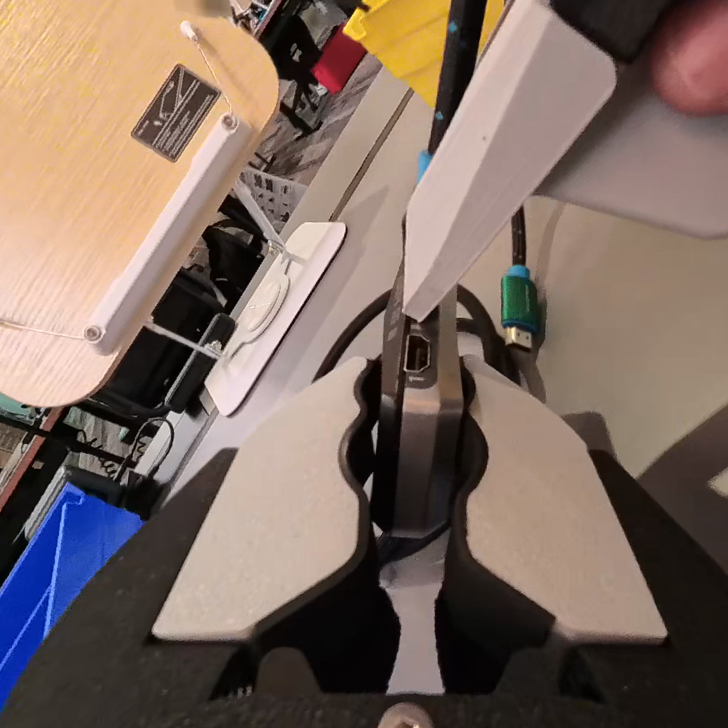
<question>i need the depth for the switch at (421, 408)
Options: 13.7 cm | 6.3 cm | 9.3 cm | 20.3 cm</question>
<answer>9.3 cm</answer>
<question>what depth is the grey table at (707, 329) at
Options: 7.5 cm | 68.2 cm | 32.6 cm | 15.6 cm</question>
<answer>15.6 cm</answer>
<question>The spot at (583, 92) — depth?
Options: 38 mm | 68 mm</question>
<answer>68 mm</answer>
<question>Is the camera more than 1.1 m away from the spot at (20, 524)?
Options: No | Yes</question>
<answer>Yes</answer>
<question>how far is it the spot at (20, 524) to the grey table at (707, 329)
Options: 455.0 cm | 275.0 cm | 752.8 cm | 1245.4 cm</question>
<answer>275.0 cm</answer>
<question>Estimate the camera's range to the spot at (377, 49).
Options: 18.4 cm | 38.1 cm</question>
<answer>38.1 cm</answer>
